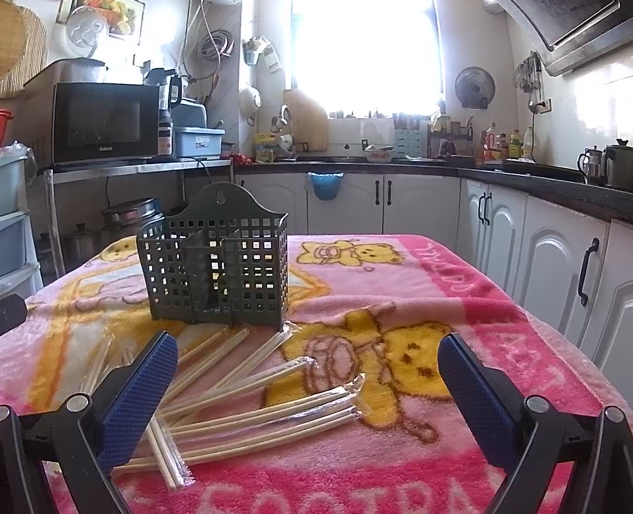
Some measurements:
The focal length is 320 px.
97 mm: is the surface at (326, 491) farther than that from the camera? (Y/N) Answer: Y
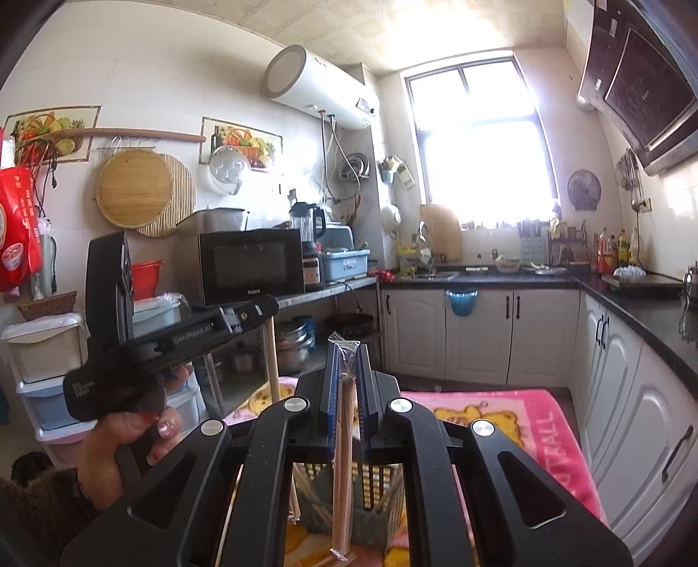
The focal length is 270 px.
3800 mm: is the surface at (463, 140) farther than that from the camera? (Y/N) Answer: N
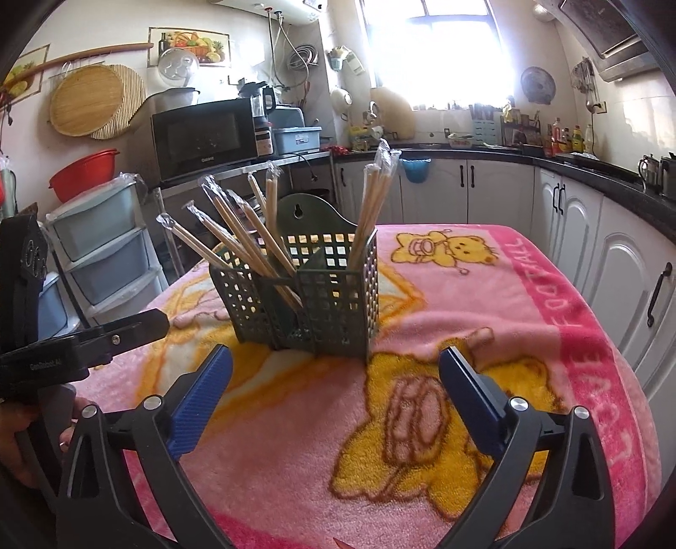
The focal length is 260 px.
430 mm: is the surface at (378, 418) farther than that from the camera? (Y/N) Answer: N
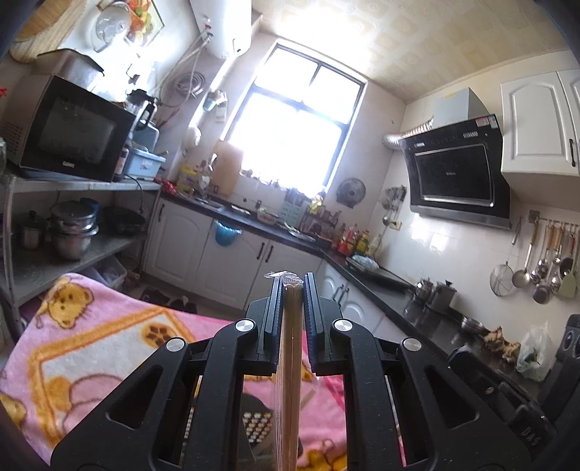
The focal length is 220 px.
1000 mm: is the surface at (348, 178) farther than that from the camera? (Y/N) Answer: Y
